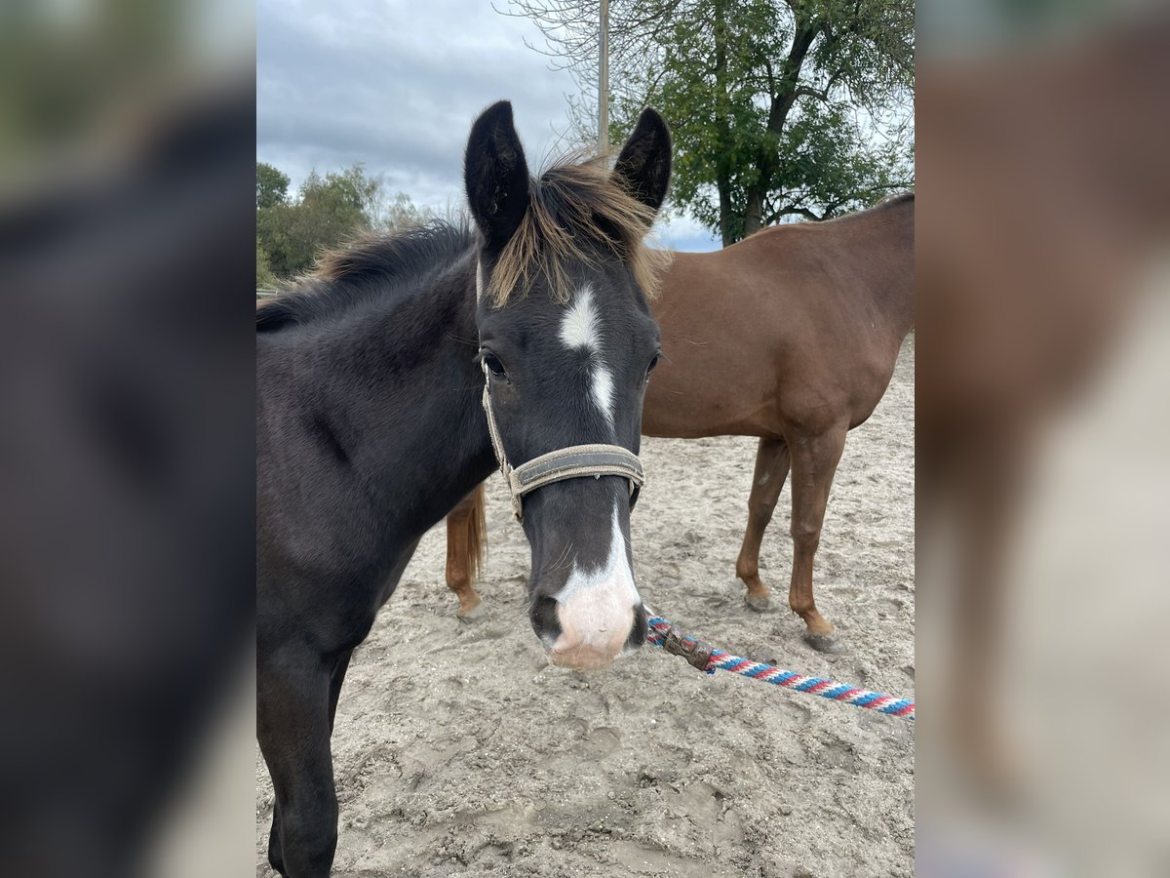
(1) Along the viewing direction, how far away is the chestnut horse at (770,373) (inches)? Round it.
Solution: 108 in
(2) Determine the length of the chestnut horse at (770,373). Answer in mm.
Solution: 2200 mm
